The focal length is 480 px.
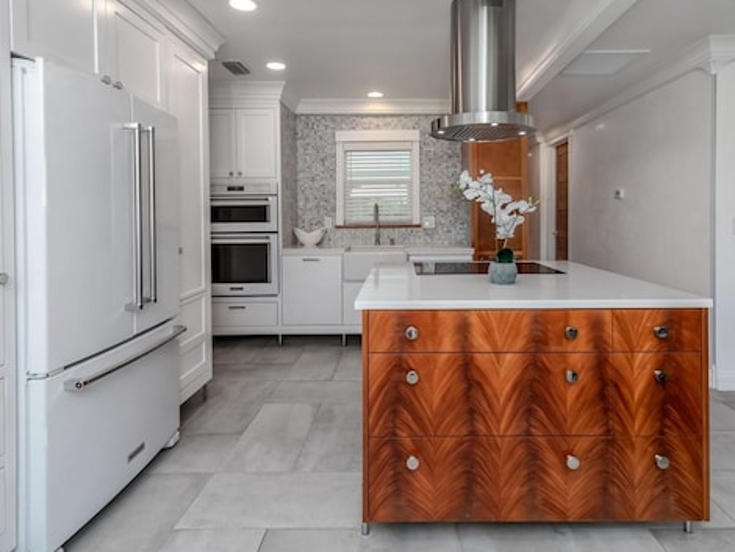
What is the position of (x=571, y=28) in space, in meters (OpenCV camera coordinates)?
(1.22, -1.48, 2.76)

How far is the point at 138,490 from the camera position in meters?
2.22

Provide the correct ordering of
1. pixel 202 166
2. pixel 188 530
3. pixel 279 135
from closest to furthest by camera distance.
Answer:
pixel 188 530 < pixel 202 166 < pixel 279 135

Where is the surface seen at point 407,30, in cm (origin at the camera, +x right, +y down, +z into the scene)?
(26, -159, 301)

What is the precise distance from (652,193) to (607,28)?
1797mm

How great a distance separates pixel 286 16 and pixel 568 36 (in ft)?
5.63

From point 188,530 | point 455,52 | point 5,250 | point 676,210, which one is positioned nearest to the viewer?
point 5,250

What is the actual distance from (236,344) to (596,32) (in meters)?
3.88

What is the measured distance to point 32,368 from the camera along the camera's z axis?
5.39ft

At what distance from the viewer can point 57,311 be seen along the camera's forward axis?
166 cm

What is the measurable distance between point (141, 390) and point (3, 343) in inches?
28.0

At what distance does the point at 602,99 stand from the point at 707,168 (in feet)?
5.43

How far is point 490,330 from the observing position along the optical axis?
69.1 inches

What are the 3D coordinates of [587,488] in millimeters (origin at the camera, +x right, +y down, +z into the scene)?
(800, 766, 1794)

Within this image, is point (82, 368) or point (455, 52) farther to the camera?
point (455, 52)

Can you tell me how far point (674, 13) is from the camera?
2.65m

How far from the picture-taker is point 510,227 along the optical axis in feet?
6.95

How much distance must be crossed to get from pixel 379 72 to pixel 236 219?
180 cm

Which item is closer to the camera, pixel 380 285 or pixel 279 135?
pixel 380 285

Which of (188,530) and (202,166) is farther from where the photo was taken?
(202,166)

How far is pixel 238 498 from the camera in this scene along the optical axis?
2.15 metres

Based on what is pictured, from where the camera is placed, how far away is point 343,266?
14.7 feet

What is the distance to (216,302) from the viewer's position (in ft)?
14.7
